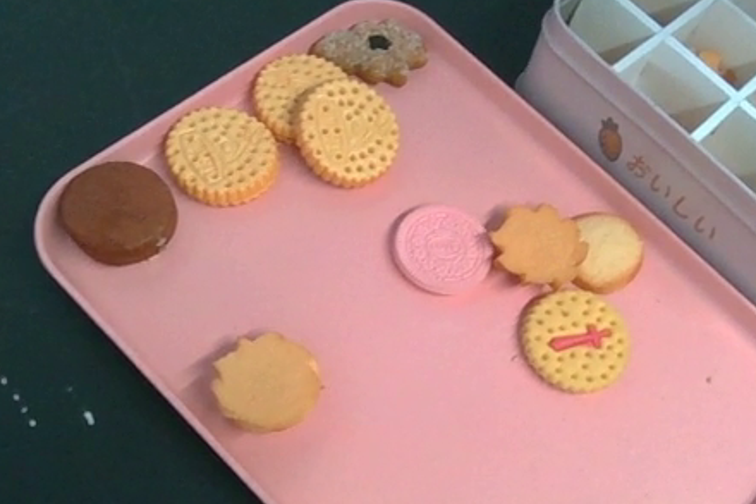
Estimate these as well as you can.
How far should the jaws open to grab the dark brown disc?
4.7 centimetres
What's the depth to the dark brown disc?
30.0 centimetres
